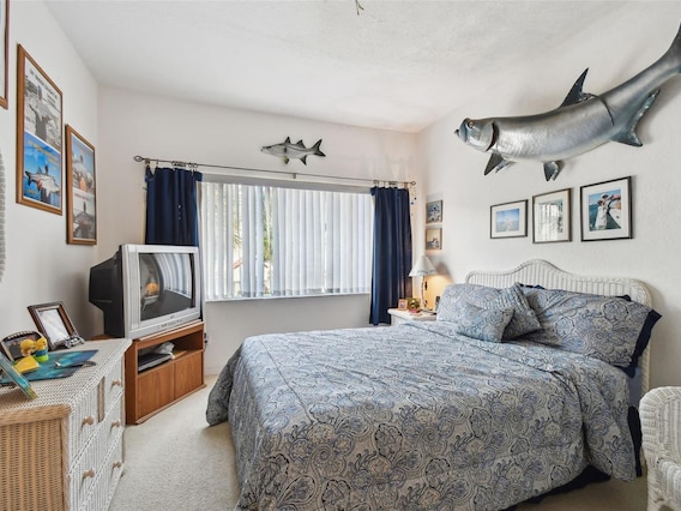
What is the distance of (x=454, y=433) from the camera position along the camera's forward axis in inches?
53.3

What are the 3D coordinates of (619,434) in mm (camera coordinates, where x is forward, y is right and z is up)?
(1520, 1313, -843)

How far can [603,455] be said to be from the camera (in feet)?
4.96

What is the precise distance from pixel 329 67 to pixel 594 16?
1841 mm

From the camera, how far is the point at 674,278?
5.95 ft

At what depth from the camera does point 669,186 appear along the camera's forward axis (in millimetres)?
1841

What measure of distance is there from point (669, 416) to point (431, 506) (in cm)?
107

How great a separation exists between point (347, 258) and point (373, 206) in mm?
694

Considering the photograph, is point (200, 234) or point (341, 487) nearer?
point (341, 487)

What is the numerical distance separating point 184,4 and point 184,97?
133 cm

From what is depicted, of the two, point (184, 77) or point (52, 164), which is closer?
point (52, 164)

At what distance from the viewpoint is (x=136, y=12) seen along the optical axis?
2171 millimetres

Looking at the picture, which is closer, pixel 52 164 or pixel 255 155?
pixel 52 164

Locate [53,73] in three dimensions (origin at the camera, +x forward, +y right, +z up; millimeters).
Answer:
(2213, -1849, 1173)

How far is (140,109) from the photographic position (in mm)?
3225

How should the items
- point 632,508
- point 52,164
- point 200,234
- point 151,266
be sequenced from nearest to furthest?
point 632,508 < point 52,164 < point 151,266 < point 200,234

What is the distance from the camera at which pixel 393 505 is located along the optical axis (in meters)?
1.27

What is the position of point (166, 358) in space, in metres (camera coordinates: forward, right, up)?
(2.78, -1.42, -0.84)

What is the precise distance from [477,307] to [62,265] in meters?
2.93

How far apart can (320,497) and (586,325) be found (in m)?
1.75

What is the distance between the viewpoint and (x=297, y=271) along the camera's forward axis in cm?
378

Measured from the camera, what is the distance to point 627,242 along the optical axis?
6.68 ft

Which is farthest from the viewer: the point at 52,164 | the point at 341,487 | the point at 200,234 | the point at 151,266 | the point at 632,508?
the point at 200,234
